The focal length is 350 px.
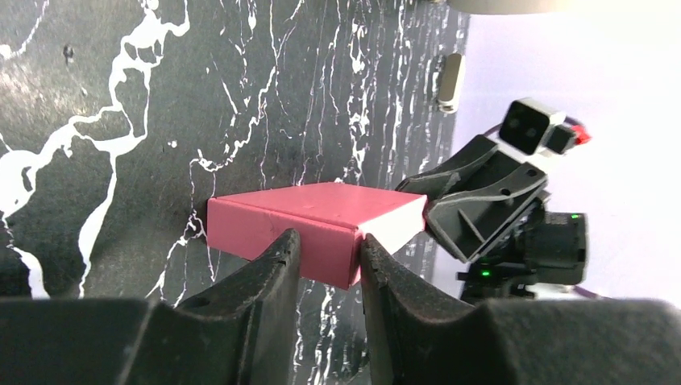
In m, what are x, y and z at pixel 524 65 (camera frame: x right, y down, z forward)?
(0.404, -0.279, 0.770)

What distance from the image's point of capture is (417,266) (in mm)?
619

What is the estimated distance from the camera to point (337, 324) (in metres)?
0.33

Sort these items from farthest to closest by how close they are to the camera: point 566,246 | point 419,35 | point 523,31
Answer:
point 523,31 > point 419,35 > point 566,246

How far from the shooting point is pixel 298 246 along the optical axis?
0.431ft

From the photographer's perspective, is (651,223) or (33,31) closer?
(33,31)

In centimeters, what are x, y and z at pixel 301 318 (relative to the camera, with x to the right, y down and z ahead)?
(-3.1, 9.8, 26.9)

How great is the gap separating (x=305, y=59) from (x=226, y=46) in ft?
0.24

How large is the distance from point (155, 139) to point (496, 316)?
0.15 meters

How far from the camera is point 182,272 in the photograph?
16.3cm

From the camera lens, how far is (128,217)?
13.6 centimetres

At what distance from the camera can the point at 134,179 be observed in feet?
0.45

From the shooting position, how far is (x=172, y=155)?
150 millimetres

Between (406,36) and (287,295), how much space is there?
39.4cm

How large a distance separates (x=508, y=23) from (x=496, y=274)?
0.66m

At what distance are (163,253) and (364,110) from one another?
23.0cm

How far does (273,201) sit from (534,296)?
33.0cm

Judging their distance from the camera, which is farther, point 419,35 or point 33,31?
point 419,35

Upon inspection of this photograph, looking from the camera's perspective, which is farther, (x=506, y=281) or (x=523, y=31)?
(x=523, y=31)

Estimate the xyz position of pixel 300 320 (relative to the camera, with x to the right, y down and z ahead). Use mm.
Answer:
(-31, 100, 269)

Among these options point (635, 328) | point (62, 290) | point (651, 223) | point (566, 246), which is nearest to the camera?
point (635, 328)

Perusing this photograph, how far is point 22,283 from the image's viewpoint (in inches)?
4.21

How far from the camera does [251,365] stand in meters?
0.06
